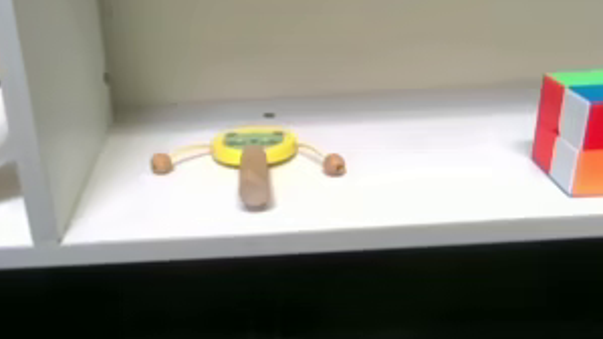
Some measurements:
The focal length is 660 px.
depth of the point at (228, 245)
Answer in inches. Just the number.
12.3
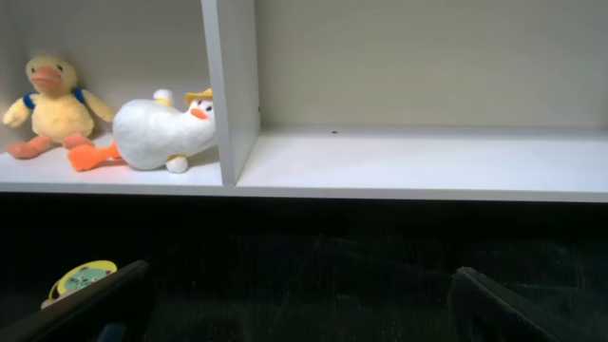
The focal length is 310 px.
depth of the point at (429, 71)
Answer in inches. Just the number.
17.2
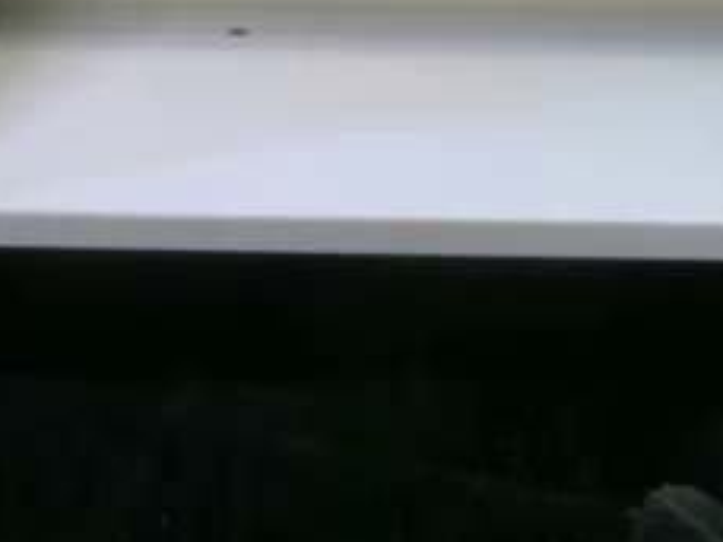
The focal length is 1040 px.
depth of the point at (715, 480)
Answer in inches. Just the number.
14.8
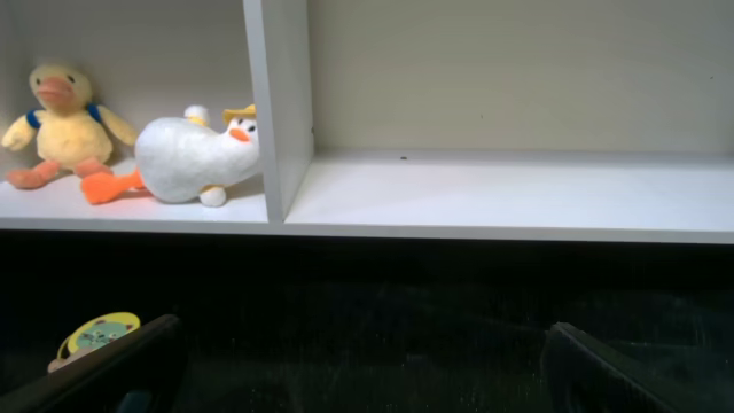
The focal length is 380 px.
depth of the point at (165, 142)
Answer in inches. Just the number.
12.4
